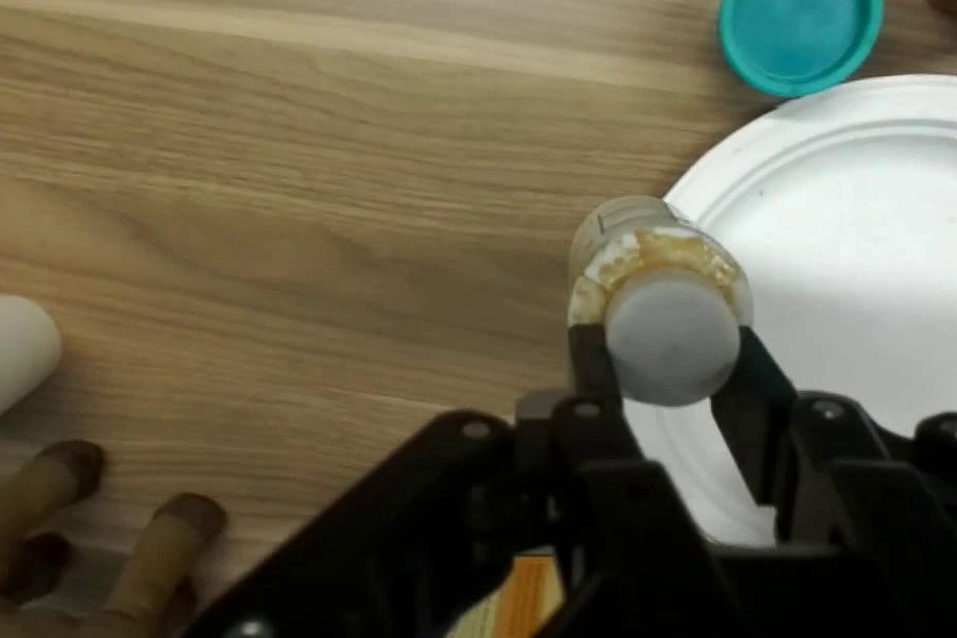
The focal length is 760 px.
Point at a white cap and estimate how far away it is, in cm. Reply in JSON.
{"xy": [672, 326], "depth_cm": 15.5}
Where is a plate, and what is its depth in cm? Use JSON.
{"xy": [936, 217], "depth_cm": 30.6}
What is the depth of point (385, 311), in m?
0.344
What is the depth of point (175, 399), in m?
0.366
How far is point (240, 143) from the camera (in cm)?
33.0
